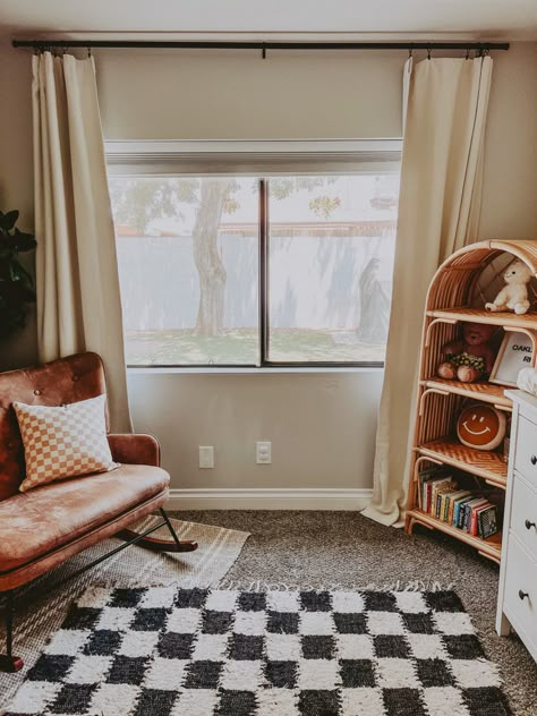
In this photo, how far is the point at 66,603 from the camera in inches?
86.7

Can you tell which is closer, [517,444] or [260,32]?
[517,444]

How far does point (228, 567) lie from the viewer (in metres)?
2.46

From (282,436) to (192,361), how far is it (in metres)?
0.63

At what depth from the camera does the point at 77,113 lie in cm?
260

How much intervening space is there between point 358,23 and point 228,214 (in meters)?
1.05

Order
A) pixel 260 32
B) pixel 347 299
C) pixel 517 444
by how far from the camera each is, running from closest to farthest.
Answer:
pixel 517 444
pixel 260 32
pixel 347 299

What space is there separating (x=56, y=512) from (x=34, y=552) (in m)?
0.20

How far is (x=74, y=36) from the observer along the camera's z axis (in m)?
2.61

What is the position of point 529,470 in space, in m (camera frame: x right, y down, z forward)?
(0.84, 0.36, 1.82)

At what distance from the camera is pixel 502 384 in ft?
8.27

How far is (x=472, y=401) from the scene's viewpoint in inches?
110

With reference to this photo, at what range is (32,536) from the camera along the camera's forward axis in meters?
1.91

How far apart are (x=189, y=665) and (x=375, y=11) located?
2.58 m

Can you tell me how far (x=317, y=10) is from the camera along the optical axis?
2.33 metres

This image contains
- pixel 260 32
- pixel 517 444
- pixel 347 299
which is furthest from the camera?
pixel 347 299

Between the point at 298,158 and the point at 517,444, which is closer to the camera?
the point at 517,444

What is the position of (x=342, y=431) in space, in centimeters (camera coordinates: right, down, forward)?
(39, 39, 301)

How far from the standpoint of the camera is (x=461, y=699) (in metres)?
1.72

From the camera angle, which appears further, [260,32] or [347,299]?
[347,299]

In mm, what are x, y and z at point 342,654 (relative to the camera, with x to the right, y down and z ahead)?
(249, 996, 1906)

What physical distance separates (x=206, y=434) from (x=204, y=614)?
1.05m

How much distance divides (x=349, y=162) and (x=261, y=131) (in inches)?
18.5
